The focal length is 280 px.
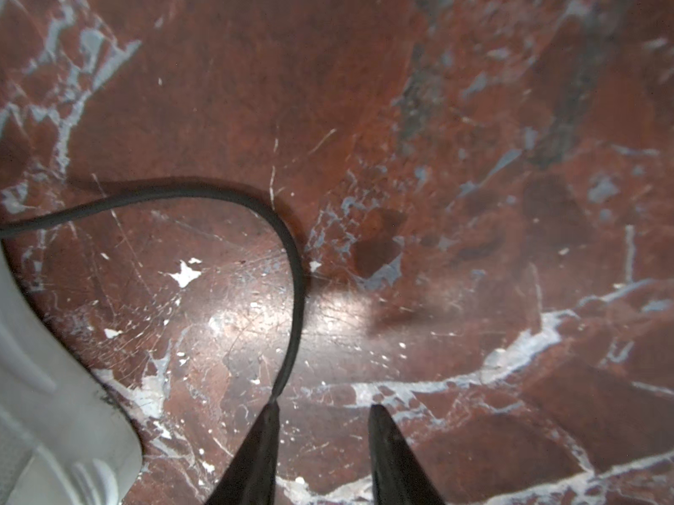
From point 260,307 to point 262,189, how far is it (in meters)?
0.045

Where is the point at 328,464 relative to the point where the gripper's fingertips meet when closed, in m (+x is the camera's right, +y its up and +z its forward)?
(0.002, -0.051, 0.051)

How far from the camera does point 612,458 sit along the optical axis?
132mm

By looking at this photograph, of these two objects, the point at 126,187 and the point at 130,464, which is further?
the point at 130,464

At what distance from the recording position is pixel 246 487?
0.060m

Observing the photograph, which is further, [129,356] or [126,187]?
[129,356]

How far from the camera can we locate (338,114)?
0.287ft

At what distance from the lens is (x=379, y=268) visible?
4.14 inches

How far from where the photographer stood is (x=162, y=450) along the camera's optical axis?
14.9cm

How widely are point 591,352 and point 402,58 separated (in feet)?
0.395

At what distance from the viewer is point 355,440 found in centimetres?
13.8

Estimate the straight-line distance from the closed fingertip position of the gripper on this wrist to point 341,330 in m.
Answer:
0.032

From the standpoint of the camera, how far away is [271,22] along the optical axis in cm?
8.0

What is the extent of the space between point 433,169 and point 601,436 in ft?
0.437

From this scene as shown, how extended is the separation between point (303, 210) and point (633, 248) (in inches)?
4.29

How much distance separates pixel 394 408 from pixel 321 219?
3.43 inches

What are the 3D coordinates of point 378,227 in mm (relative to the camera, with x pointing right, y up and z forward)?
(14, 8, 100)

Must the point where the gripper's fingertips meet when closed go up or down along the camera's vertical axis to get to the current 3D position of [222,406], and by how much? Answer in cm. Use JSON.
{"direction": "down", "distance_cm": 1.9}

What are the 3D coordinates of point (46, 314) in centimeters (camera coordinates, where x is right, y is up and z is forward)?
(-13.1, -2.6, 12.0)

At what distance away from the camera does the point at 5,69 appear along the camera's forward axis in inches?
3.38

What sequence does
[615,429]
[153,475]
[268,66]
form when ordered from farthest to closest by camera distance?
1. [153,475]
2. [615,429]
3. [268,66]

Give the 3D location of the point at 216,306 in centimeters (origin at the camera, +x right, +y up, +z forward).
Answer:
(-5.0, -2.1, 11.4)

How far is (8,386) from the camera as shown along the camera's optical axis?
0.102 m

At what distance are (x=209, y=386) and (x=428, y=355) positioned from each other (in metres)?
0.100

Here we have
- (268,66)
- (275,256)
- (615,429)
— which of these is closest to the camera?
(268,66)

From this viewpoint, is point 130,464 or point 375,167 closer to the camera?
point 375,167

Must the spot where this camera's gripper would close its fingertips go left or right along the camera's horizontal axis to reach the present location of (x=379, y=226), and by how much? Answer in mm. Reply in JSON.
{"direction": "right", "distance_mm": 21}
